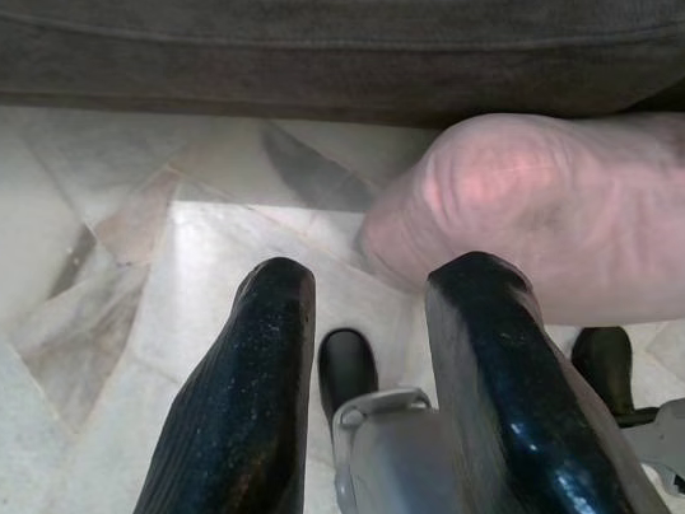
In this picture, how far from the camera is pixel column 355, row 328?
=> Approximately 65.5 cm.
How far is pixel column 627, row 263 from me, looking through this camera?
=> Approximately 35.8 cm.
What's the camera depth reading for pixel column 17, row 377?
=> Approximately 64.4 cm.
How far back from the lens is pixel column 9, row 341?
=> Approximately 64.6 cm.
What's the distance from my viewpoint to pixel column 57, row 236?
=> Approximately 65.4 cm.
